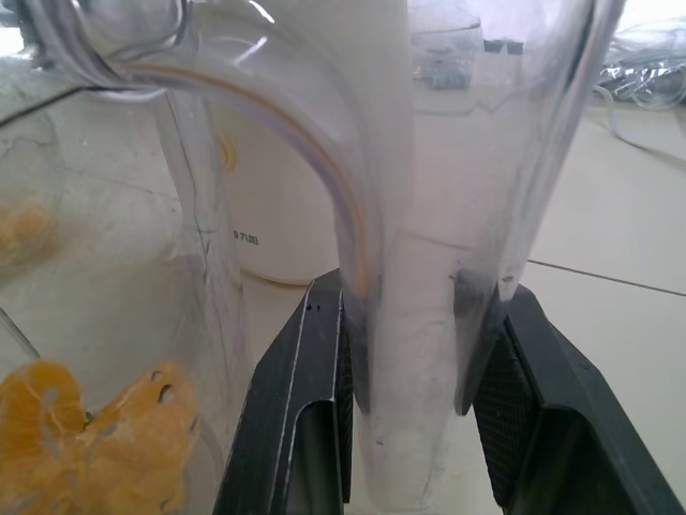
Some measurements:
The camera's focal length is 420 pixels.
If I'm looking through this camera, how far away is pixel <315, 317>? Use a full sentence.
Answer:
The depth of pixel <315, 317> is 7.1 centimeters.
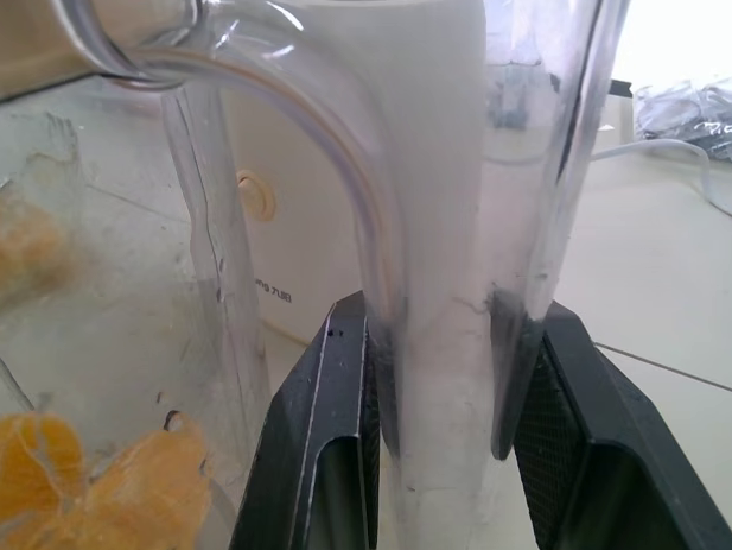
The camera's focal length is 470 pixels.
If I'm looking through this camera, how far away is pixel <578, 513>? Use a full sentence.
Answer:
The depth of pixel <578, 513> is 6.2 centimeters.
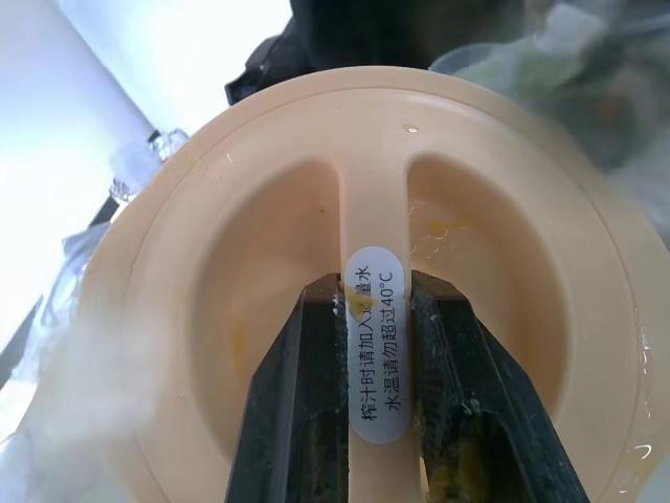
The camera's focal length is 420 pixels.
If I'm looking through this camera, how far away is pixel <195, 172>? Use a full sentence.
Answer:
The depth of pixel <195, 172> is 10.8 centimeters.
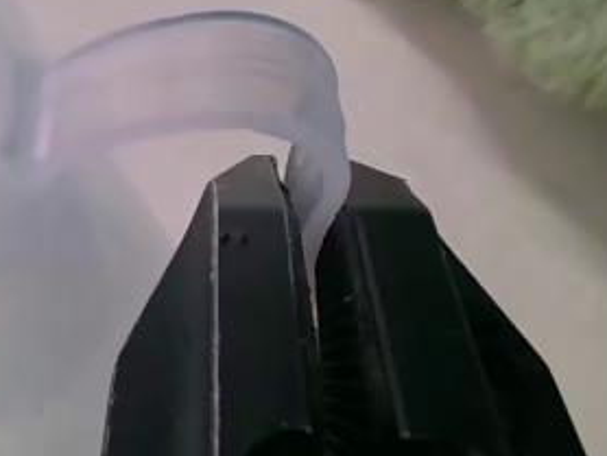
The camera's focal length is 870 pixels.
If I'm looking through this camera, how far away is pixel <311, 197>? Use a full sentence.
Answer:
The depth of pixel <311, 197> is 8.0 centimeters.
